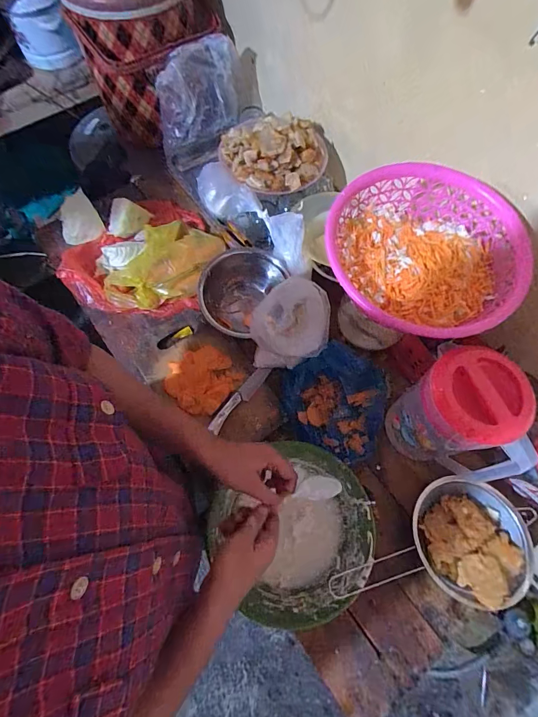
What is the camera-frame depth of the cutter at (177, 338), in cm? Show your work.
Opposite edges: (157, 347), (193, 328)
Physical size across the line of sight ~ 7.9 cm
Size in pixels = sqrt((193 - 157)**2 + (347 - 328)**2) = 41 px
Focal length ~ 360 px
Distance from the camera = focal length * physical size / size in pixels = 360 * 7.9 / 41 = 69.4 cm
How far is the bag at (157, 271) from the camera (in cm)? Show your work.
Opposite edges: (195, 228), (130, 308)
Physical size across the line of sight ~ 21.5 cm
Size in pixels = sqrt((195 - 130)**2 + (308 - 228)**2) = 103 px
Distance from the camera = focal length * physical size / size in pixels = 360 * 21.5 / 103 = 75.1 cm
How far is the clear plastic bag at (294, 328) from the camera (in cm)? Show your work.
Opposite edges: (291, 276), (291, 368)
Physical size across the line of sight ~ 16.3 cm
Size in pixels = 368 - 276 = 92 px
Distance from the camera = focal length * physical size / size in pixels = 360 * 16.3 / 92 = 63.8 cm
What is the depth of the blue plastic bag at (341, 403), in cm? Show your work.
Opposite edges: (337, 340), (338, 458)
Physical size across the line of sight ~ 20.7 cm
Size in pixels = sqrt((338 - 337)**2 + (458 - 340)**2) = 118 px
Distance from the camera = focal length * physical size / size in pixels = 360 * 20.7 / 118 = 63.2 cm
